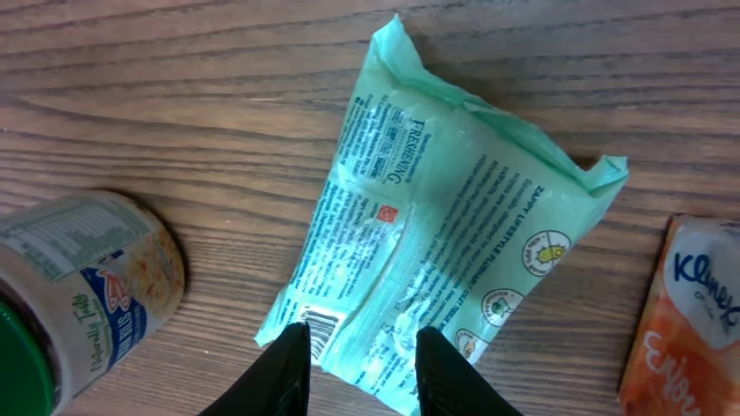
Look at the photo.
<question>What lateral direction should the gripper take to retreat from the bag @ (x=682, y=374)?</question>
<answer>Left.</answer>
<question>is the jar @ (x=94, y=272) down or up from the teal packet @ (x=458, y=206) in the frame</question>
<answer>Down.</answer>
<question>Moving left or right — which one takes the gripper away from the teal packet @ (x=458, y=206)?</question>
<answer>Left.</answer>
